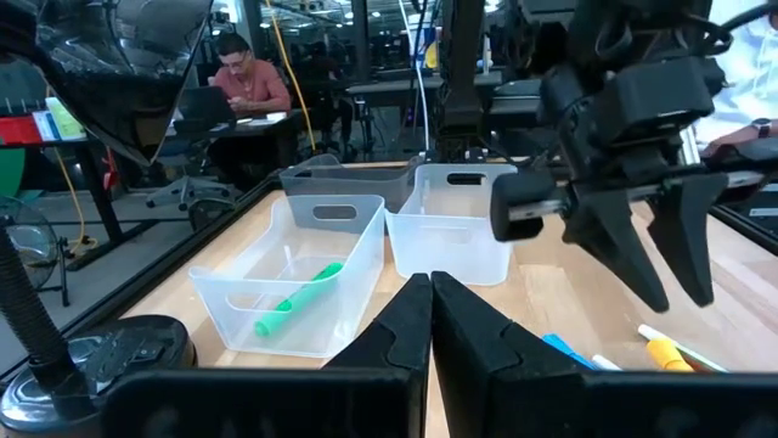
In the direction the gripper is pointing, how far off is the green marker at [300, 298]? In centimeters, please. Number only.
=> 17.6
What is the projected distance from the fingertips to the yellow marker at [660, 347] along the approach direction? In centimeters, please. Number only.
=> 15.0
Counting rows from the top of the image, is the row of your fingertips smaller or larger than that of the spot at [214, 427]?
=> smaller
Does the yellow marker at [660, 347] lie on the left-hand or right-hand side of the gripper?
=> right
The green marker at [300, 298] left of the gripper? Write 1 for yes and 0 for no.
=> 1
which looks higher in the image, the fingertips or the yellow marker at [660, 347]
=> the fingertips
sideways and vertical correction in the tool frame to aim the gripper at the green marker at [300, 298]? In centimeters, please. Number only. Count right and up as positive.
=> -8.4, -10.7
